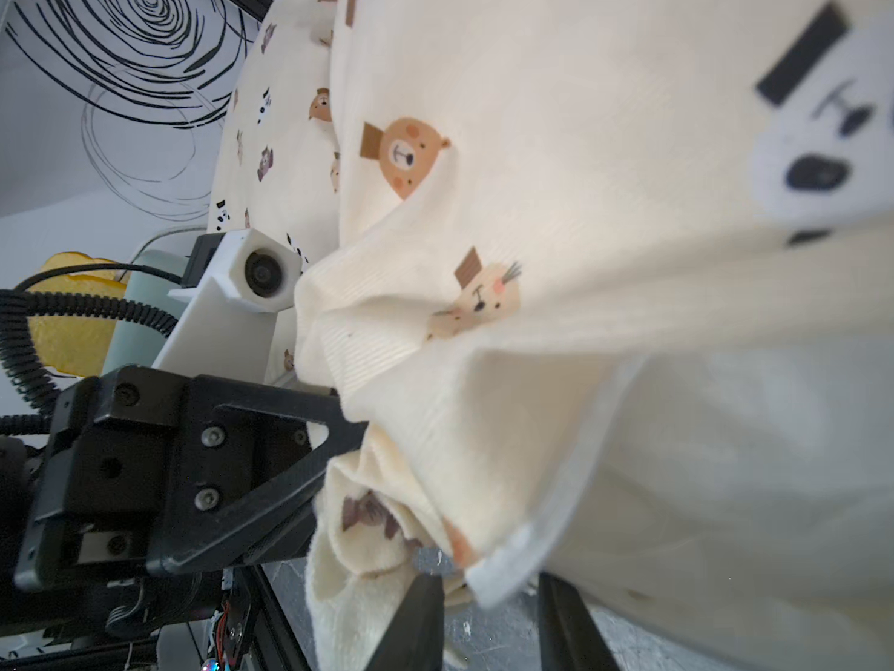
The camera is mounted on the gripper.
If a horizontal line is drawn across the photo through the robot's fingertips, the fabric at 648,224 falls above it.
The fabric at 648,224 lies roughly 3.2 inches from the fingertips.
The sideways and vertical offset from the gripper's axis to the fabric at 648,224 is 1.1 inches right and 3.0 inches up.
